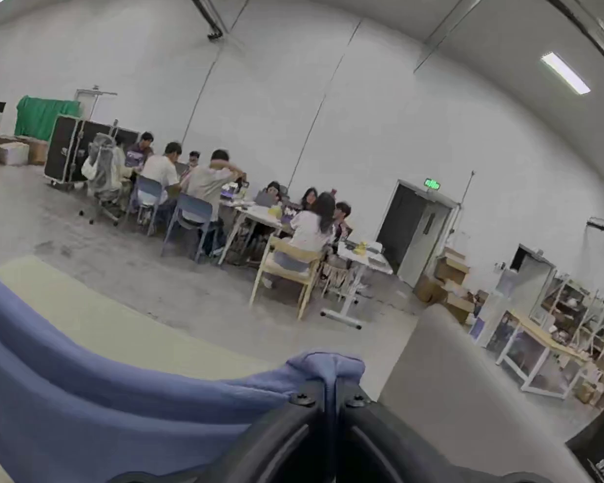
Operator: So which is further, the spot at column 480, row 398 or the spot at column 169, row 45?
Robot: the spot at column 169, row 45
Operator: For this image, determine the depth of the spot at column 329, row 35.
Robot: approximately 5.08 metres
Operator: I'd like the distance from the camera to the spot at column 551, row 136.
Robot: approximately 5.03 metres
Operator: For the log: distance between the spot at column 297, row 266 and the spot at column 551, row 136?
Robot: approximately 7.64 metres
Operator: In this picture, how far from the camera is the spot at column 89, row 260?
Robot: approximately 2.27 metres
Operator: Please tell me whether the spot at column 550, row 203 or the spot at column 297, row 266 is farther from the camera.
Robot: the spot at column 550, row 203
